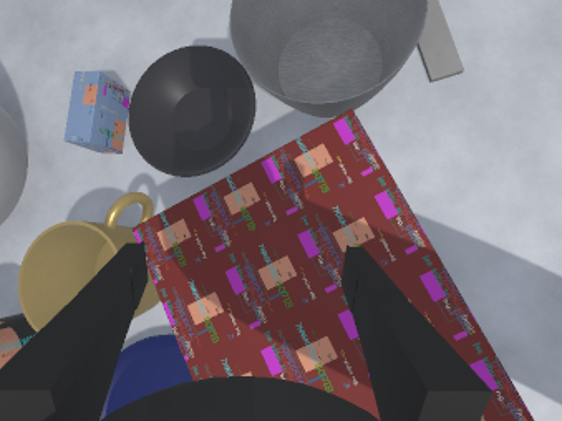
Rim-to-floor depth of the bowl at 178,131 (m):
0.03
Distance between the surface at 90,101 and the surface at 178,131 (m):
0.09
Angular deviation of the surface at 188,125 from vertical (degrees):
90
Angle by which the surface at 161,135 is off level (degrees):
40
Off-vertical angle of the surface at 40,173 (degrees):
90
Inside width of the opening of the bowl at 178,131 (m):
0.12
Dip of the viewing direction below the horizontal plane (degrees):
80
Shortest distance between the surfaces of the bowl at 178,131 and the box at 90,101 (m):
0.02
